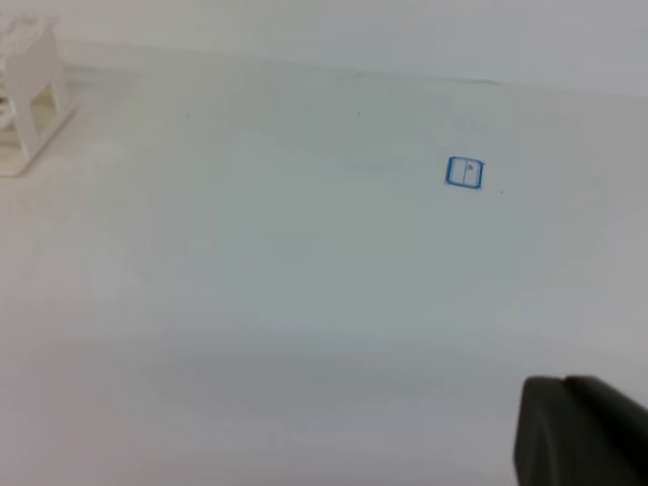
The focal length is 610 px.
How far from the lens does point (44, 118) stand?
42.8 cm

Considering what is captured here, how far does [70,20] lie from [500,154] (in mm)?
395

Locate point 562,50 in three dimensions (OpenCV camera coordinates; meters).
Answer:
(0.222, -0.188, 0.553)

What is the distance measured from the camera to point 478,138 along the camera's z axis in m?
0.498

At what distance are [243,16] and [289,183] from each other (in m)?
0.208

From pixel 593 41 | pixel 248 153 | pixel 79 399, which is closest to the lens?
pixel 79 399

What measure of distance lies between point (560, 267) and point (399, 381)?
0.486 feet

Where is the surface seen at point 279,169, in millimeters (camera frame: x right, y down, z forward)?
(-24, -65, 437)

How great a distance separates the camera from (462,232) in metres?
0.404

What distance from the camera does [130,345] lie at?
307mm

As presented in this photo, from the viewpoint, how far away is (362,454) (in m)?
0.275

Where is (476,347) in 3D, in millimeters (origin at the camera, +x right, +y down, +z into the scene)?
(87, 46, 330)

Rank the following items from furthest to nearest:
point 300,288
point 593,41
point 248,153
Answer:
point 593,41 → point 248,153 → point 300,288

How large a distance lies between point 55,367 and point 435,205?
0.259m

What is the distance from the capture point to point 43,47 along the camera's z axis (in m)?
0.408

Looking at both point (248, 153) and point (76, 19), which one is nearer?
point (248, 153)

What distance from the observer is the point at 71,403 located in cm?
27.9

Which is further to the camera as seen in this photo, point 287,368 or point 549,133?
point 549,133

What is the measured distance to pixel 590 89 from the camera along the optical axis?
0.576m

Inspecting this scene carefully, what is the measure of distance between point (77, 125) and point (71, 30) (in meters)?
0.158

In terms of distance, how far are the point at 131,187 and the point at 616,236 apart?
325 millimetres

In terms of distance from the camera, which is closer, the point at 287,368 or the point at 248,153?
the point at 287,368

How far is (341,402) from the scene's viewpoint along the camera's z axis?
0.294 m
